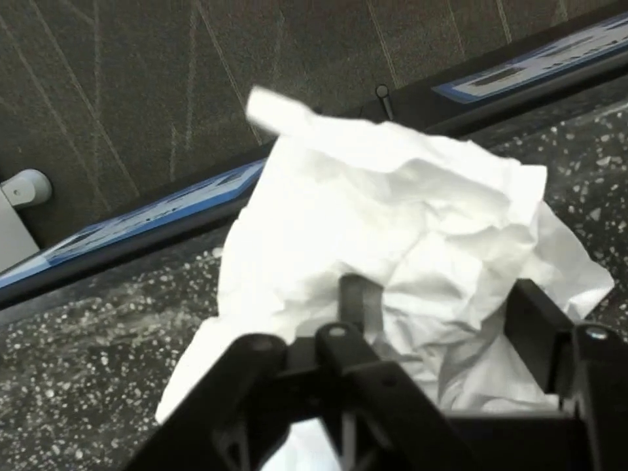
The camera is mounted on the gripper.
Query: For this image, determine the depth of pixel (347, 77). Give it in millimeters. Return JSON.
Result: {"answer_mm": 952}
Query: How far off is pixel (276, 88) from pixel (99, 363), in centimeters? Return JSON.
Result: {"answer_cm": 85.6}
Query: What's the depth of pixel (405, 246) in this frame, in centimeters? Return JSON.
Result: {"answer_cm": 13.7}
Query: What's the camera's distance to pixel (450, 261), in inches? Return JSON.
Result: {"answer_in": 5.3}
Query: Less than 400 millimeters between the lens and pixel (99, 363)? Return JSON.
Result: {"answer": true}
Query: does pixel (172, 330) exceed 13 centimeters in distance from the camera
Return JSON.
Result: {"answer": true}
